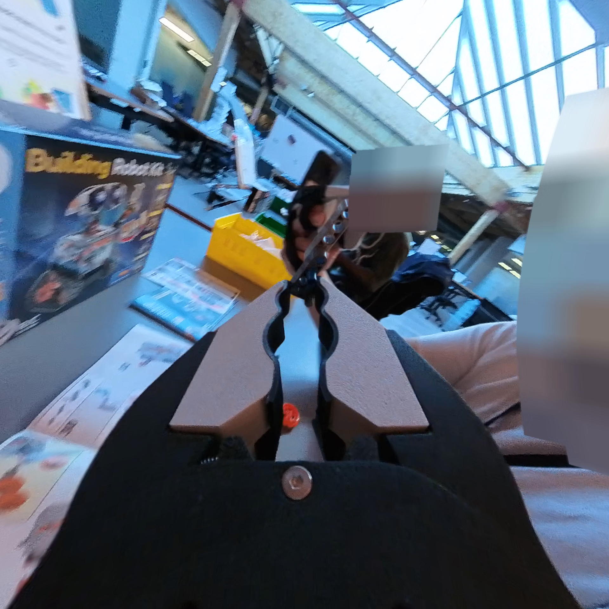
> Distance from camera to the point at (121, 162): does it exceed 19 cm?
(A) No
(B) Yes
(B) Yes
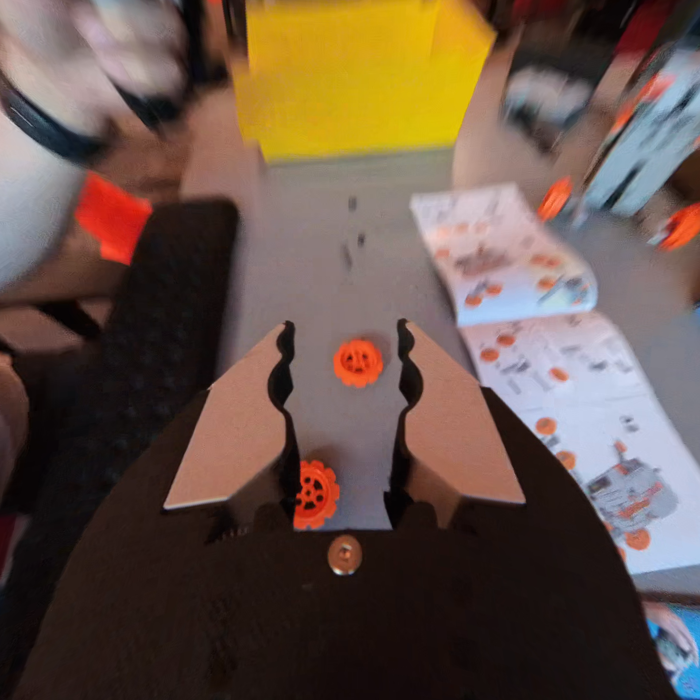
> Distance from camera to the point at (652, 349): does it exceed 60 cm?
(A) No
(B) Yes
(A) No
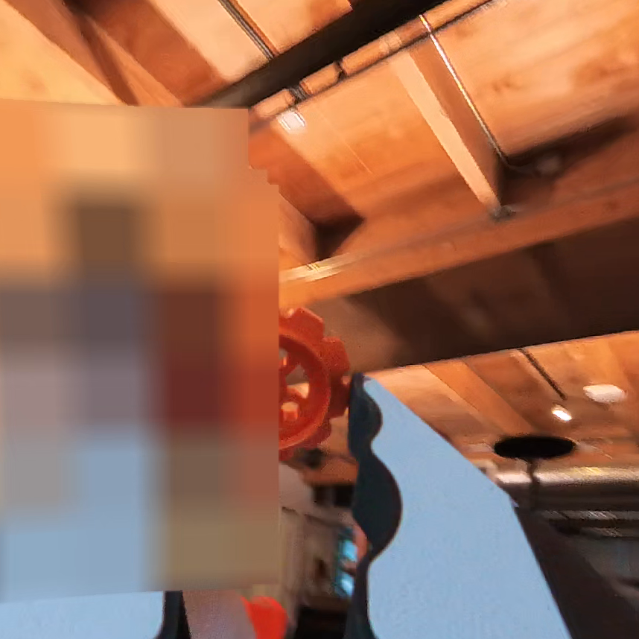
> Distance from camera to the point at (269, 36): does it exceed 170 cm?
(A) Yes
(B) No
(A) Yes
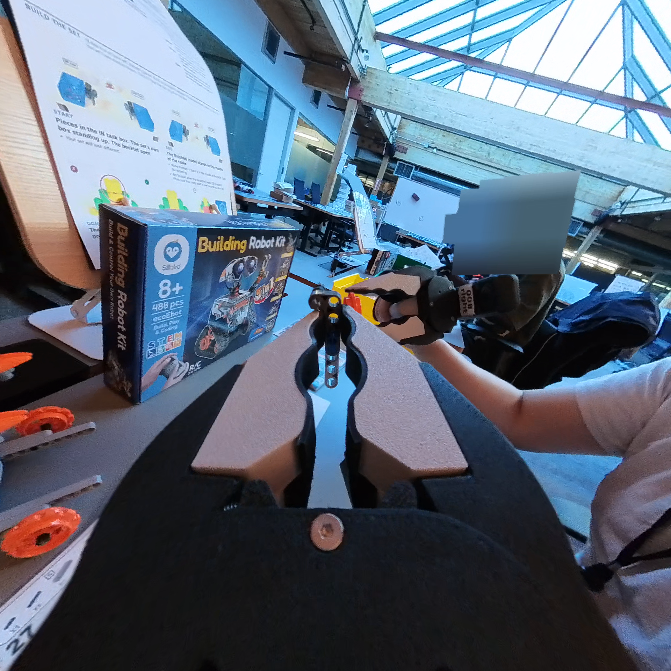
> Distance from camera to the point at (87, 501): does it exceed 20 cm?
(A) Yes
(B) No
(A) Yes
